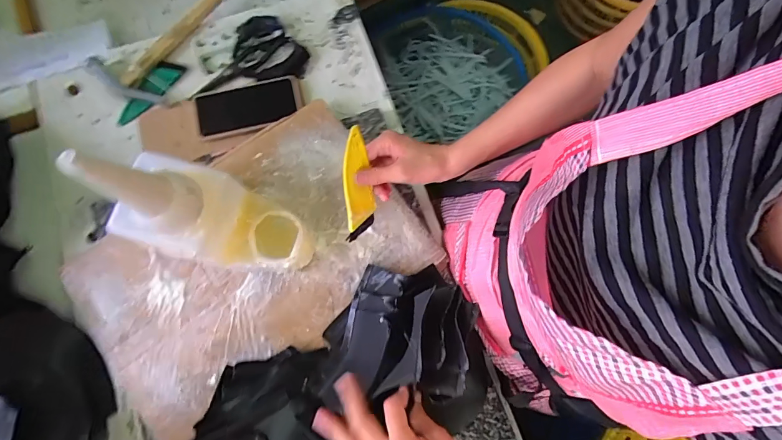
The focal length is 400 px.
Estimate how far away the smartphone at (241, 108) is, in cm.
61.5
